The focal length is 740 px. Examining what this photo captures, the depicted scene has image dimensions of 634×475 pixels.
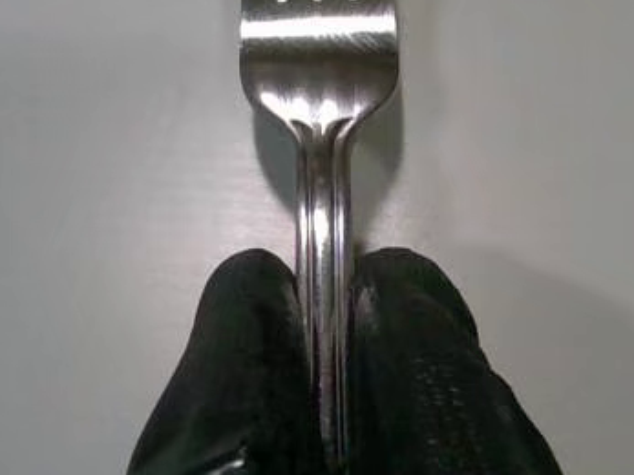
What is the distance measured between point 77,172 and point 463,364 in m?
0.08

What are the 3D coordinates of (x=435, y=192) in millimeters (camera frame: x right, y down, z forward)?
(19, -7, 120)

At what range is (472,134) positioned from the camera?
122 millimetres

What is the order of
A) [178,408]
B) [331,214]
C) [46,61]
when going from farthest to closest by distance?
[46,61] > [331,214] > [178,408]

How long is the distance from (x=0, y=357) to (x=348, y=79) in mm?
69

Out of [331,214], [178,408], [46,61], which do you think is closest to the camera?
[178,408]

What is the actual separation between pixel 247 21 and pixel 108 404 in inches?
2.44

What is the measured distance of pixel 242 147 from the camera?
0.411 feet

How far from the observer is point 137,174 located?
124 millimetres

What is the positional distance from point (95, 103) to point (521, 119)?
0.07 m

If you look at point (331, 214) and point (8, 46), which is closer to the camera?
point (331, 214)

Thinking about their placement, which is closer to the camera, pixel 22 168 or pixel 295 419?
pixel 295 419

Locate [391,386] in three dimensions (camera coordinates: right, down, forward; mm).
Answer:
(7, 14, 71)

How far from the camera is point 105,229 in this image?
0.397ft

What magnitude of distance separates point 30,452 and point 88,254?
0.104 feet

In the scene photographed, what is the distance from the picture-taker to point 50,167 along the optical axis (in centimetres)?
12.4

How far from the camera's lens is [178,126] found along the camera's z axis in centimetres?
12.6

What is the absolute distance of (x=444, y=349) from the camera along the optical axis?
0.07 meters

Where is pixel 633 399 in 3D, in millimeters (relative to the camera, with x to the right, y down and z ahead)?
(45, 23, 110)

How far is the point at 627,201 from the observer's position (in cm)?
11.8

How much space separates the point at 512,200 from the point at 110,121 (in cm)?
6.8

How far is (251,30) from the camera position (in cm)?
10.7
